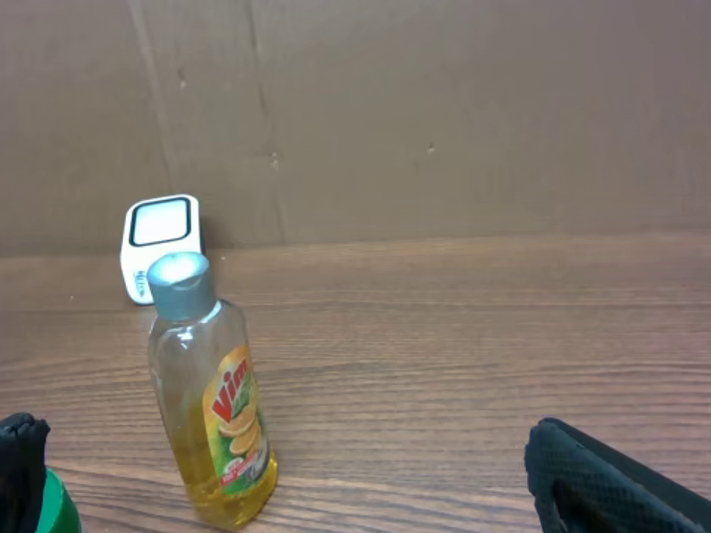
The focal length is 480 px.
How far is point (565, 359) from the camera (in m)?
0.376
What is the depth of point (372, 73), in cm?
54.1
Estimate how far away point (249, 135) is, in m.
0.605
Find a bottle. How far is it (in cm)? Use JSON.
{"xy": [199, 347], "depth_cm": 24.0}
